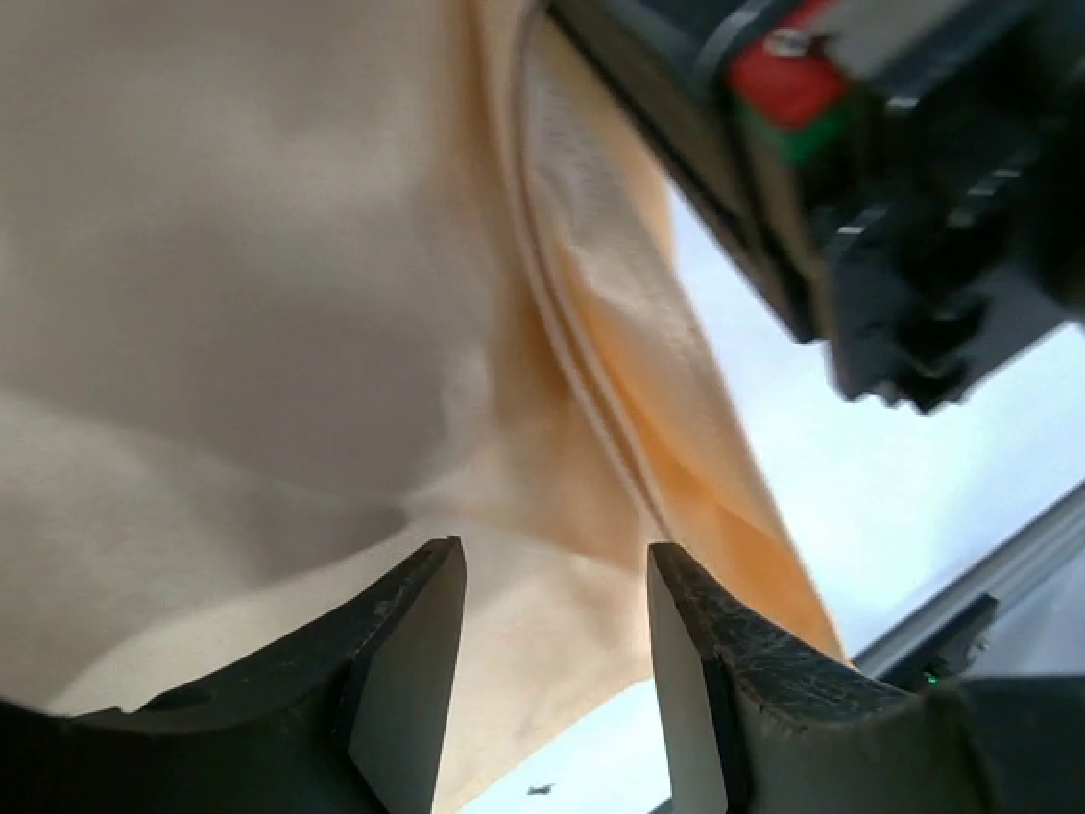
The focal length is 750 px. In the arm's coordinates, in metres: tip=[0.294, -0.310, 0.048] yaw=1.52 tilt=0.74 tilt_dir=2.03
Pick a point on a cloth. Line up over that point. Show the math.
Cloth: pixel (323, 298)
Going straight down, the gripper lands at: (463, 479)
Error right in the image ≈ -0.025 m
Error up in the image ≈ 0.049 m
Image right, in the arm's axes = (cos(yaw), sin(yaw)) = (cos(1.52), sin(1.52)) = (0.051, 0.999)
Image up, in the arm's axes = (-sin(yaw), cos(yaw)) = (-0.999, 0.051)
Move = error right × image right + error up × image up = -0.025 × (0.051, 0.999) + 0.049 × (-0.999, 0.051) = (-0.050, -0.022) m
New position = tip + move = (0.294, -0.310) + (-0.050, -0.022) = (0.244, -0.332) m
Distance to move = √((-0.050)² + (-0.022)²) = 0.055 m
Already lined up (within 0.02 m)? 0.055 ≥ 0.02, so no
